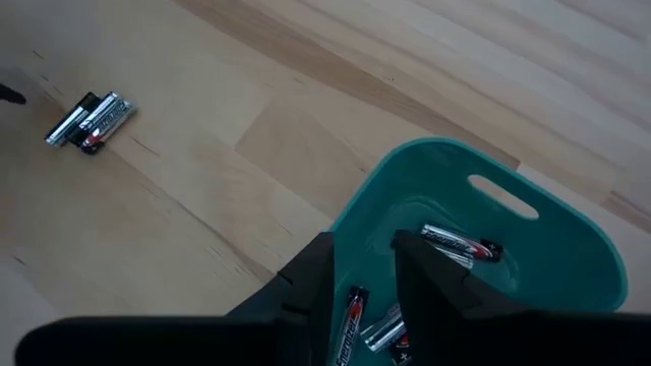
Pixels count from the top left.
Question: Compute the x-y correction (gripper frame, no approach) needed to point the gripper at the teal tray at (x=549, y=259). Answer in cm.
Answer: 9.2 cm to the right, then 3.0 cm down

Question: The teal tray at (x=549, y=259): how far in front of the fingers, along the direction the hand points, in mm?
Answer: 34 mm

